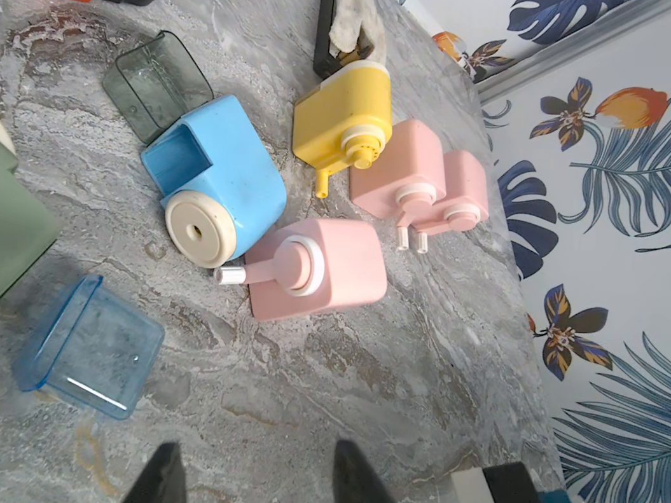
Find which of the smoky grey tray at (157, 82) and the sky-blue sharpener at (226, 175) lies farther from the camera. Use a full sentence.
For the smoky grey tray at (157, 82) versus the sky-blue sharpener at (226, 175), the deeper object is the smoky grey tray.

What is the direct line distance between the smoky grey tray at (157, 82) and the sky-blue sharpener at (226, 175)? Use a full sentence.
The distance of the smoky grey tray at (157, 82) from the sky-blue sharpener at (226, 175) is about 10.0 centimeters.

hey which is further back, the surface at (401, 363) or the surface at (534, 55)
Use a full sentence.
Between the surface at (534, 55) and the surface at (401, 363), the one that lies farther from the camera is the surface at (534, 55).

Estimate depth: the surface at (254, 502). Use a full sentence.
Looking through the camera, the surface at (254, 502) is about 26.9 centimeters away.

